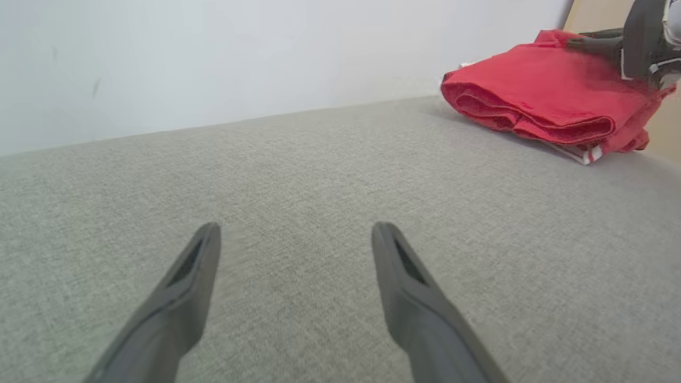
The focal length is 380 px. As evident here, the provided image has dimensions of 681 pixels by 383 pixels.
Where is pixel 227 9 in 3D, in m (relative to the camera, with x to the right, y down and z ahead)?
(-0.128, -0.207, 0.427)

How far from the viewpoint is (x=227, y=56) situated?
17.68 inches

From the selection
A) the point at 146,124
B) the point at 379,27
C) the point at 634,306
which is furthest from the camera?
the point at 379,27

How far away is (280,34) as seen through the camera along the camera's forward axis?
48.5 cm

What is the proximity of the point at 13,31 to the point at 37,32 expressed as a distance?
19 mm

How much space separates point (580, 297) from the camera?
240 millimetres

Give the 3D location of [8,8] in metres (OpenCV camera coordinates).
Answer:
(-0.284, -0.159, 0.293)

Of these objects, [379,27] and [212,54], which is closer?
[212,54]

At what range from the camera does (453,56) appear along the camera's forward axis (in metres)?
0.741

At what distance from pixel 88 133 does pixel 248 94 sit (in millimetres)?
195

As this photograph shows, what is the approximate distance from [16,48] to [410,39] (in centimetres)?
53.8

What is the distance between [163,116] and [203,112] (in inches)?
1.93

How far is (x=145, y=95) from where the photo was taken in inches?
15.74

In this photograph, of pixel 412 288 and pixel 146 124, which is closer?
pixel 412 288

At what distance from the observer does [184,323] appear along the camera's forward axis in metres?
0.076

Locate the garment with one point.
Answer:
(535,102)

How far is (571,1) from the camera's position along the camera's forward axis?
93.1 cm

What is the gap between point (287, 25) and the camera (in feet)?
1.598
